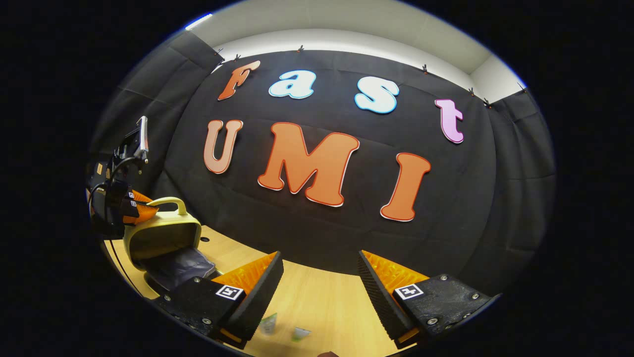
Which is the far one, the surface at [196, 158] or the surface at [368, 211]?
The surface at [196, 158]
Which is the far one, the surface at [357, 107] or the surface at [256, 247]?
The surface at [256, 247]
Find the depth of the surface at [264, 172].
64.3 cm
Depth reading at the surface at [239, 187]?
66.5 cm
